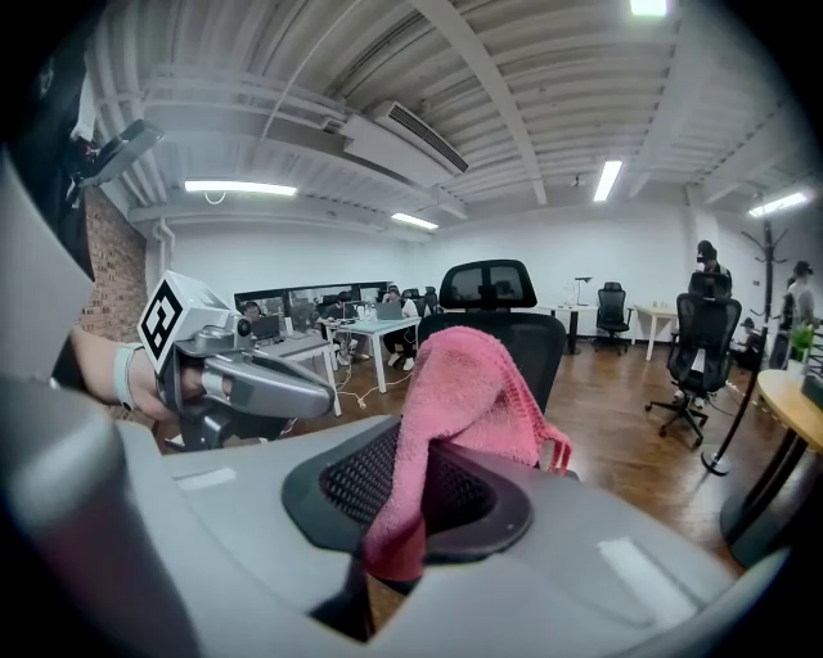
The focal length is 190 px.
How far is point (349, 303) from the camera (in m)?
2.609
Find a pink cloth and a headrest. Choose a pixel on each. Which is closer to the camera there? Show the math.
Pink cloth: at (470, 396), depth ≈ 9.5 cm
Headrest: at (484, 284), depth ≈ 65.3 cm
Depths: 9.5 < 65.3
Answer: pink cloth
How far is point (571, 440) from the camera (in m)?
1.071
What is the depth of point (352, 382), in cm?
239.8
